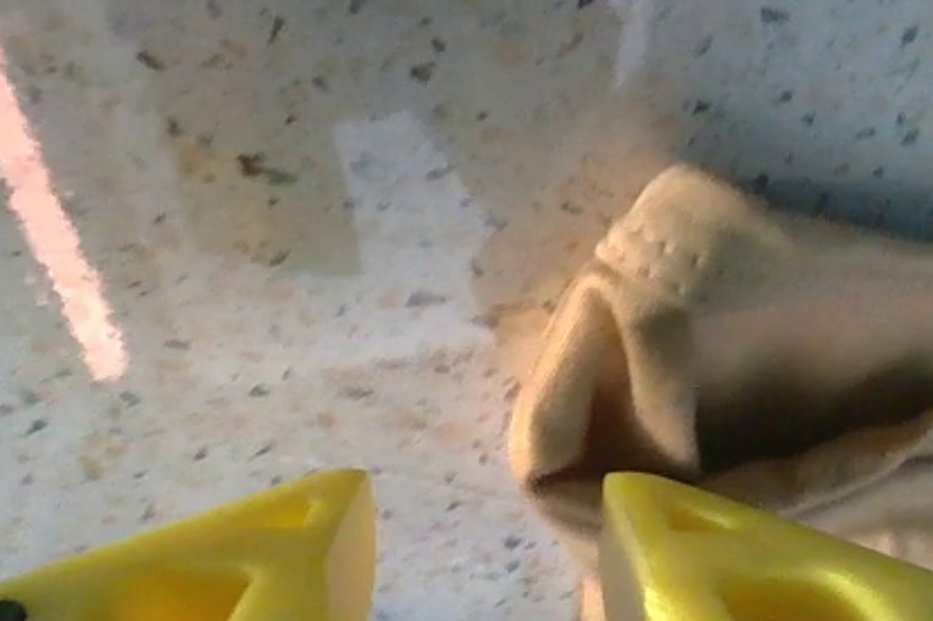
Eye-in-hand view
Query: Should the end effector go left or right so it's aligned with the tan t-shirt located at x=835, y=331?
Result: right
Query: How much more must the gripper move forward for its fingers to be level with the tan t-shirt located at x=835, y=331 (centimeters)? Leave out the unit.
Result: 2.5
